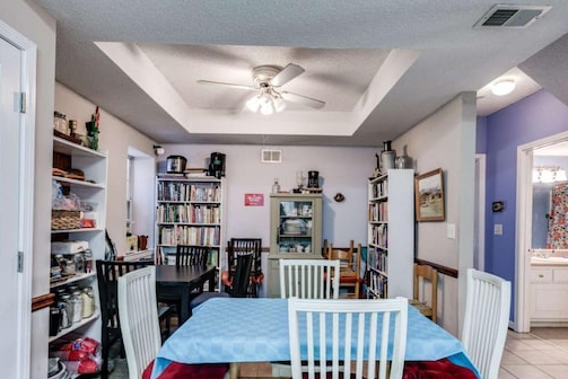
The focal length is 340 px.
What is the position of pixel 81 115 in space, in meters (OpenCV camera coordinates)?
(-1.81, -0.66, 3.08)

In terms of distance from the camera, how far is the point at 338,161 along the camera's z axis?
17.0 feet

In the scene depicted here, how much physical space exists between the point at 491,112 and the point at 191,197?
403cm

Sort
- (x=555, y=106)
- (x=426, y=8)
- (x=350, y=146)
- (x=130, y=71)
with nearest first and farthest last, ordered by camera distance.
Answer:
1. (x=426, y=8)
2. (x=130, y=71)
3. (x=555, y=106)
4. (x=350, y=146)

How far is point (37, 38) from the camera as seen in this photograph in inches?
70.8

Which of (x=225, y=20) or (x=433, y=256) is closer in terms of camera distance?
(x=225, y=20)

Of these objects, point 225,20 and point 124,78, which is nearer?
point 225,20

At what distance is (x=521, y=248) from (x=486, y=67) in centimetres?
231

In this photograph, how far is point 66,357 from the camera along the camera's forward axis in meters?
2.46

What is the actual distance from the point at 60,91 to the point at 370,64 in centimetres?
259

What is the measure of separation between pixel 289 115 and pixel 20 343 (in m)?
3.62

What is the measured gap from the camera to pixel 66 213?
239cm

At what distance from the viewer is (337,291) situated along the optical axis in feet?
7.73

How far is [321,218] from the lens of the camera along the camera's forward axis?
4764 millimetres

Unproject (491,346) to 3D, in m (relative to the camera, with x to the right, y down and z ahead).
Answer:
(0.99, 0.76, 1.59)

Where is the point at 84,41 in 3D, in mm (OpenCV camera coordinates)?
(-1239, -914, 2155)

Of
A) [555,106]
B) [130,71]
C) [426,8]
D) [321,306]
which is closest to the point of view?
[321,306]

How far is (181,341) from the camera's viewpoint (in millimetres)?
1483

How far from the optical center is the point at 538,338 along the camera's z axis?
3.55 m

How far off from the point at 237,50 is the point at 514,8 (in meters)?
1.87

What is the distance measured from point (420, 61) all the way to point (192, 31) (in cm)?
148

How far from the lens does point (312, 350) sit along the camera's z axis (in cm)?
123
